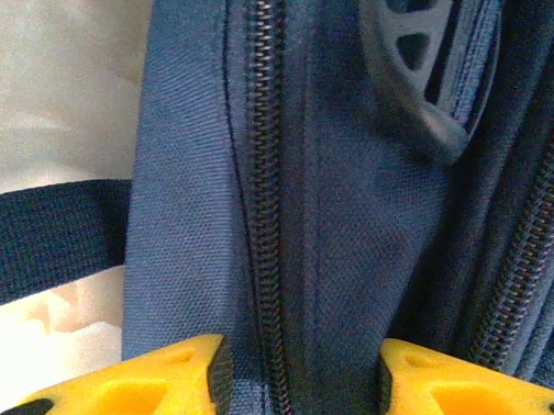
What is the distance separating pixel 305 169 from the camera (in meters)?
0.084

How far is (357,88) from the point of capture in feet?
0.274

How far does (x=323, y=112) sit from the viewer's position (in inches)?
3.24

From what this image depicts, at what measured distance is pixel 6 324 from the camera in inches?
5.10

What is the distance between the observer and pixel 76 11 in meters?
0.112

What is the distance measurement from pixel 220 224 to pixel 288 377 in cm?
3.6

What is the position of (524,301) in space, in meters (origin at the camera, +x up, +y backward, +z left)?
(-0.019, -0.086, -0.051)

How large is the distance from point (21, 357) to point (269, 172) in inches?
4.26

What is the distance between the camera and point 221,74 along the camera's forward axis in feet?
0.275

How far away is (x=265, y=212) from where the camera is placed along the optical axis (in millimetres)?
88

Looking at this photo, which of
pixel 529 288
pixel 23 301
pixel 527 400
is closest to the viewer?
pixel 527 400

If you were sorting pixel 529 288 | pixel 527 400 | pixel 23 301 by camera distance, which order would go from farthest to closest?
pixel 23 301 > pixel 529 288 > pixel 527 400

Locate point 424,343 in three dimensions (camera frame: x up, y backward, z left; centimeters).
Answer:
(-3.2, -10.0, -3.5)

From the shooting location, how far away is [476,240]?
0.091 m

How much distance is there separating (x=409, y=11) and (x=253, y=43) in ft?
0.101

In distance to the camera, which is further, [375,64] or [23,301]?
[23,301]

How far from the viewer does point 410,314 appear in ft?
0.327

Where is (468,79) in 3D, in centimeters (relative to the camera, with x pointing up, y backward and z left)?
(2.6, -8.6, -4.0)

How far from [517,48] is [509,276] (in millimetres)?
47

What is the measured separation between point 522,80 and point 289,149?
50 millimetres

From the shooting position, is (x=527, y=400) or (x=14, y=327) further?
(x=14, y=327)

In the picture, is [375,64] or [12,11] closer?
[375,64]
